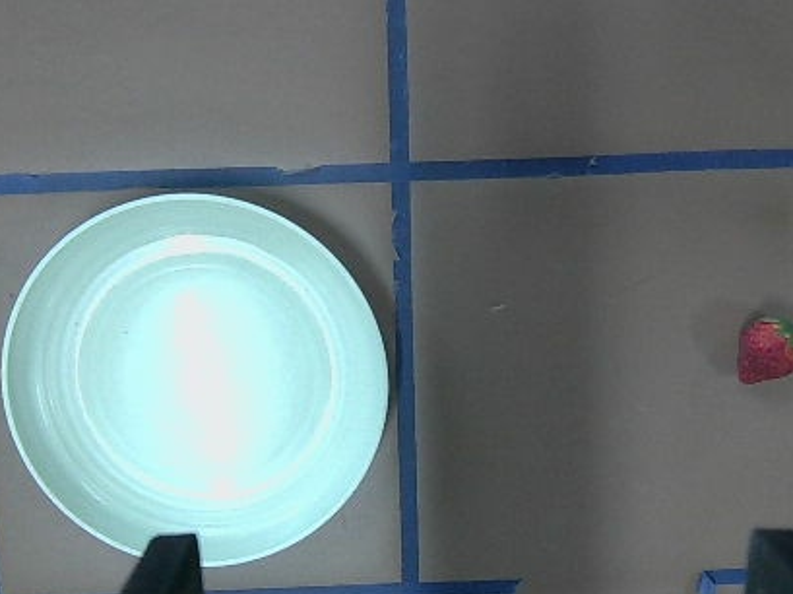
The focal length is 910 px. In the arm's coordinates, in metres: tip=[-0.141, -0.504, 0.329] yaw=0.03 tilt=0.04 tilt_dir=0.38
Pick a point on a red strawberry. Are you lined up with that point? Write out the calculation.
Red strawberry: at (772, 342)
Going straight down, the gripper lands at: (418, 290)
Offset right in the image ~ 0.180 m
Offset up in the image ~ -0.026 m
Image right, in the arm's axes = (cos(yaw), sin(yaw)) = (cos(0.03), sin(0.03)) = (1.000, 0.030)
Image up, in the arm's axes = (-sin(yaw), cos(yaw)) = (-0.030, 1.000)
Move = offset right * image right + offset up * image up = 0.180 * (1.000, 0.030) + (-0.026) * (-0.030, 1.000) = (0.181, -0.021) m
Goal = tip + move = (-0.141, -0.504) + (0.181, -0.021) = (0.040, -0.525) m
Length of the move = sqrt(0.181**2 + (-0.021)**2) = 0.182 m
Lined up (within 0.02 m)? 0.182 >= 0.02, so no
